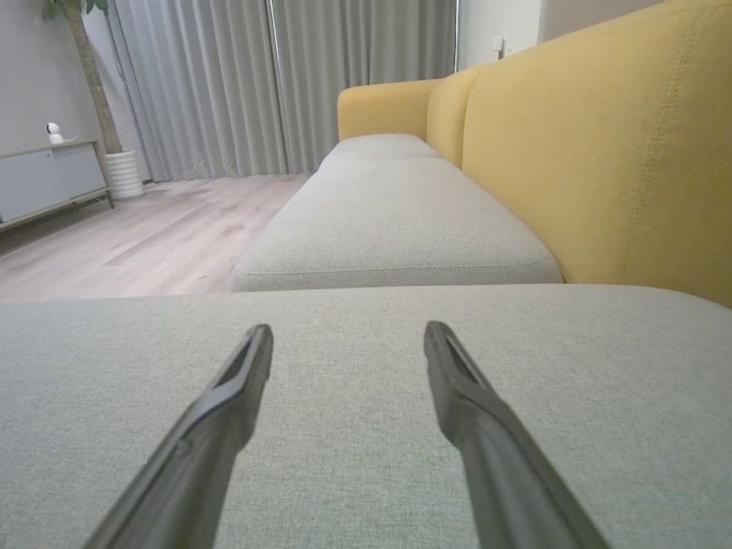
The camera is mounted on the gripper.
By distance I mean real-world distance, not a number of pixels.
Estimate the distance that separates point (94, 178) and point (56, 271).
4.2 ft
Does point (253, 46) lie beyond 8.7 ft of the camera?
yes
Compare point (344, 46) with point (407, 334): which one is closer to the camera?
point (407, 334)
If you measured from the camera, would point (94, 178) or point (170, 279) be closer?
point (170, 279)
how far is it point (53, 120) to point (253, 46)
5.6 ft
Which one's nearer, point (56, 271) or point (53, 120)?
point (56, 271)
How much distance lies between point (170, 279) and point (407, 334), point to point?
4.6 ft
